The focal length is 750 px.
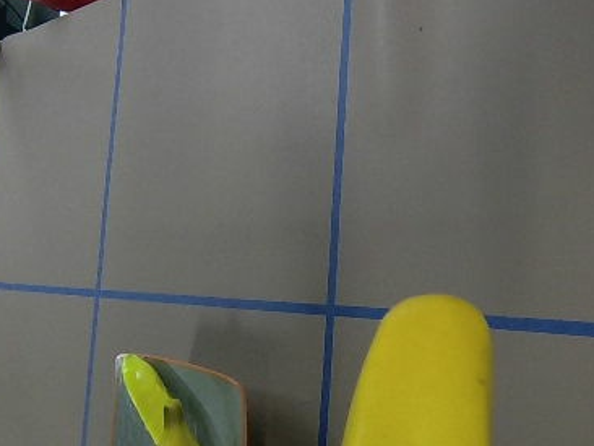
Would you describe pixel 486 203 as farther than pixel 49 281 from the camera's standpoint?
No

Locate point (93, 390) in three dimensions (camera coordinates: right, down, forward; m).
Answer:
(-0.254, 0.209, 0.958)

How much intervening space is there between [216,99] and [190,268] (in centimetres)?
19.0

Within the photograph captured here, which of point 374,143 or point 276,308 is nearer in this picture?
point 374,143

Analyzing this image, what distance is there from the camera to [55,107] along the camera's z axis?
1.110 metres

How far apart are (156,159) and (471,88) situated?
17.42 inches

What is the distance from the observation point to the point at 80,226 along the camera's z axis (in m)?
1.024

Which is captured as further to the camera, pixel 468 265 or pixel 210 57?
pixel 210 57

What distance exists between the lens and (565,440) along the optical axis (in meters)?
0.514

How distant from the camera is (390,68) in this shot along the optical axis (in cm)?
66.6

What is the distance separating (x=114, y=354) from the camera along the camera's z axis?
931 mm

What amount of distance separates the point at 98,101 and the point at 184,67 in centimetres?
18.9

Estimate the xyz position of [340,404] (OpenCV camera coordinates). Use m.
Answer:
(0.038, 0.162, 0.666)

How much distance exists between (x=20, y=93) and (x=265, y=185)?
609 mm

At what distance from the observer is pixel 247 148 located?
2.610 feet

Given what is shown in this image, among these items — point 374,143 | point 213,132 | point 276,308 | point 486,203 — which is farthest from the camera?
point 213,132

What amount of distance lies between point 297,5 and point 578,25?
31.3 cm

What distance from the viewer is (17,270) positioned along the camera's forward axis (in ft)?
3.741

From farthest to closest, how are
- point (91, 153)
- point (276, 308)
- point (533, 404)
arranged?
point (91, 153) > point (276, 308) > point (533, 404)

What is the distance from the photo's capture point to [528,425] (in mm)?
535

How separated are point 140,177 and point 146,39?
17.8 centimetres

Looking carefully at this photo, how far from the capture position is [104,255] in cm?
97.1

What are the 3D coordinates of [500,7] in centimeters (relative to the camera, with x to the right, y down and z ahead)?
(16.3, -17.3, 59.0)
